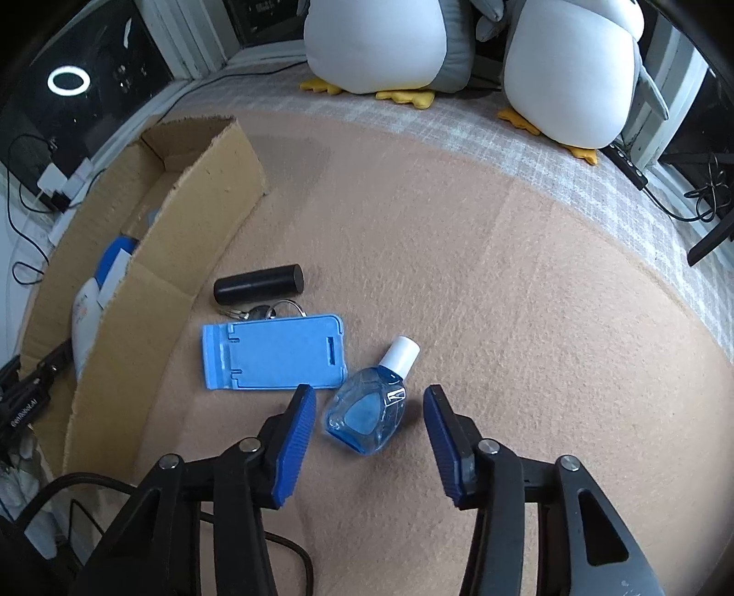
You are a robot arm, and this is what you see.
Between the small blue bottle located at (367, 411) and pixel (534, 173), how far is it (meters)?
About 0.207 m.
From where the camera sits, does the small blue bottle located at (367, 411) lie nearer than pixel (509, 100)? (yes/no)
Yes.
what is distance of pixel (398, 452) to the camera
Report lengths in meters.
About 0.123 m.
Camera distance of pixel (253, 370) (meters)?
About 0.136 m.
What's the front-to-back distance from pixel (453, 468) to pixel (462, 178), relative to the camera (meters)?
About 0.102 m.
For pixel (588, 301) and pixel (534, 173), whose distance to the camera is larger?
Pixel (534, 173).
